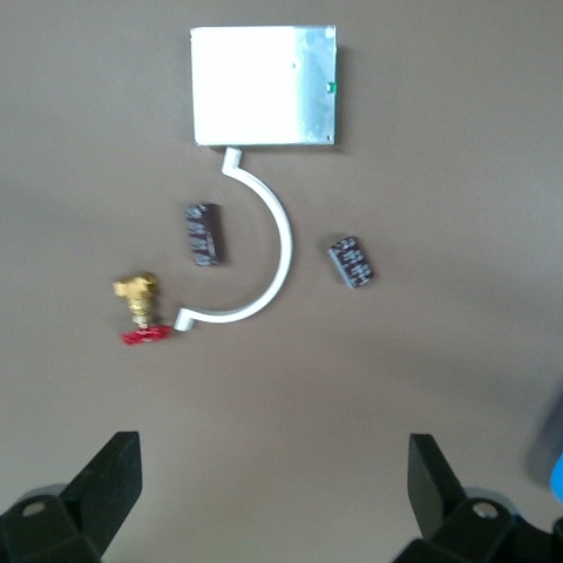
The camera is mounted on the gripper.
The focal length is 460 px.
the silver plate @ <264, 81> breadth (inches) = 5
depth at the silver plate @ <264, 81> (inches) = 16
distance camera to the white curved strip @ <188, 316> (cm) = 48
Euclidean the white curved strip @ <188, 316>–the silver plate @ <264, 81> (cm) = 25
